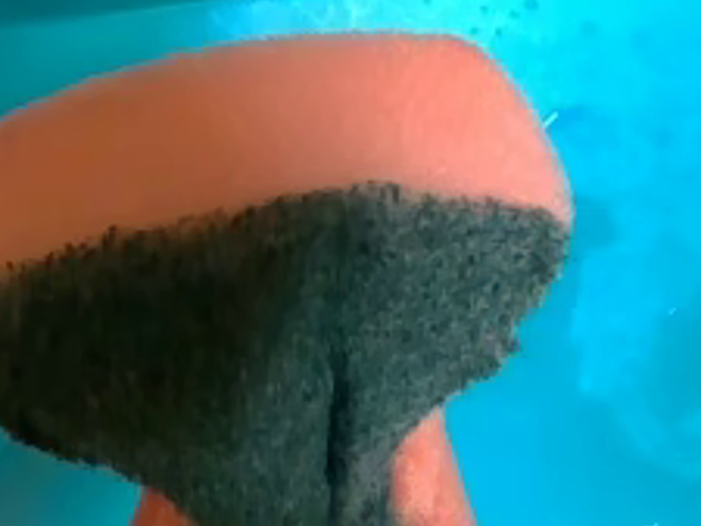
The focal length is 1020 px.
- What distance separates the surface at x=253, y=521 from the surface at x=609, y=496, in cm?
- About 19.4 centimetres
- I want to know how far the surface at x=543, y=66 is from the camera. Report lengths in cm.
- About 23.0 centimetres
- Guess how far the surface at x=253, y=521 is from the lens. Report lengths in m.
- About 0.092 metres
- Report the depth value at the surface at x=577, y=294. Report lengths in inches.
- About 9.8 inches
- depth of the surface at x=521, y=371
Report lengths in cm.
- About 25.2 centimetres
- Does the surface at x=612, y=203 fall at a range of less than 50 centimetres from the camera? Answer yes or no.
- Yes
